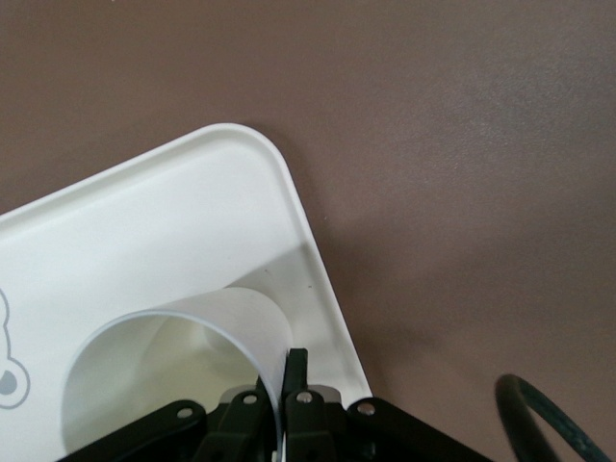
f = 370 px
1. Verify: pixel (68, 296) has smaller depth from the camera than pixel (508, 391). (yes/no)
No.
2. Give the depth of pixel (457, 294) relative to the camera. Use mm. Number only.
188
3. Give me the range from the camera to pixel (454, 344). Use mm. Number only.
190
4. Say whether pixel (363, 160) is located less than 86 mm from the camera that shot this. (yes/no)
No.
